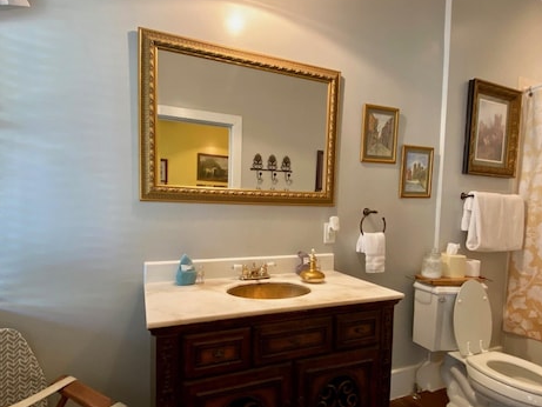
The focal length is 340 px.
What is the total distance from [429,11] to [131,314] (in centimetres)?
249

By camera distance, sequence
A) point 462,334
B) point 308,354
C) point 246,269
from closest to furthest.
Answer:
point 308,354 < point 246,269 < point 462,334

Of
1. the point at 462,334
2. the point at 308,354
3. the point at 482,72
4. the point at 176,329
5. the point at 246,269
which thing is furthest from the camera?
the point at 482,72

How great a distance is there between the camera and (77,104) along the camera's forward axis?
4.73 ft

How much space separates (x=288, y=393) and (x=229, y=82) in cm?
144

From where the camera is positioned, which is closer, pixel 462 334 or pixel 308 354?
pixel 308 354

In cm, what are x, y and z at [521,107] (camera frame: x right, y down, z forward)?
(184, -70, 258)

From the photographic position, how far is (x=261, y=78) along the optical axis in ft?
5.84

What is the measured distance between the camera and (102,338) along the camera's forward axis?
1471mm

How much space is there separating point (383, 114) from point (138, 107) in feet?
4.59

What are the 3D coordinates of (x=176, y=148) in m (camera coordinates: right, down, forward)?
(-0.45, -0.25, 1.60)

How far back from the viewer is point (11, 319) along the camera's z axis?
1338 mm

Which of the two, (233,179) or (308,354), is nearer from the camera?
(308,354)

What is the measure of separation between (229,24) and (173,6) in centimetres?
27

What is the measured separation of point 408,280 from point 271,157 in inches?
49.8

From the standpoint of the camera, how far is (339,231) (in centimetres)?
199

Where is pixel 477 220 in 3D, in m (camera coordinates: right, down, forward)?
(1.37, 0.12, 2.27)

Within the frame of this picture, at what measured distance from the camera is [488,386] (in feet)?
5.79

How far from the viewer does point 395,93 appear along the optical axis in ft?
7.02

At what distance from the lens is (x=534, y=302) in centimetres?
244

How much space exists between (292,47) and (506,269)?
2.30 m

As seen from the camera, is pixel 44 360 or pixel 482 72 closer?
pixel 44 360

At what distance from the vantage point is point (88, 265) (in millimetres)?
1452
